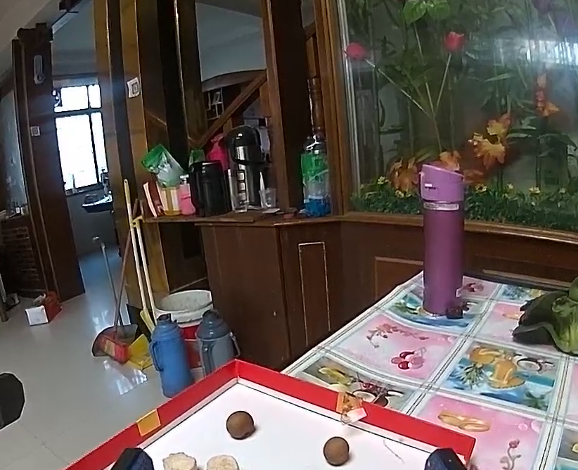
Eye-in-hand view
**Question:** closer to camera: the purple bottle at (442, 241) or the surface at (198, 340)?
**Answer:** Looking at the purple bottle at (442, 241) and the surface at (198, 340), what sits nearer the lens is the purple bottle at (442, 241).

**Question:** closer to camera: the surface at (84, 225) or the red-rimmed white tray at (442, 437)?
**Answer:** Looking at the surface at (84, 225) and the red-rimmed white tray at (442, 437), what sits nearer the lens is the red-rimmed white tray at (442, 437).

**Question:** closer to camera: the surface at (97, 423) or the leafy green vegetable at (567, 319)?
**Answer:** Looking at the surface at (97, 423) and the leafy green vegetable at (567, 319), what sits nearer the lens is the leafy green vegetable at (567, 319).

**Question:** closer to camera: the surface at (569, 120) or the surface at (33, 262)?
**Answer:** Looking at the surface at (569, 120) and the surface at (33, 262), what sits nearer the lens is the surface at (569, 120).

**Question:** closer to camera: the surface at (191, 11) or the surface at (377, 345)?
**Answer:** Looking at the surface at (191, 11) and the surface at (377, 345), what sits nearer the lens is the surface at (377, 345).

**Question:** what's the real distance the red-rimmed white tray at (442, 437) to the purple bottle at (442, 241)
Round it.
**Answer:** The straight-line distance between the red-rimmed white tray at (442, 437) and the purple bottle at (442, 241) is 0.3 meters.

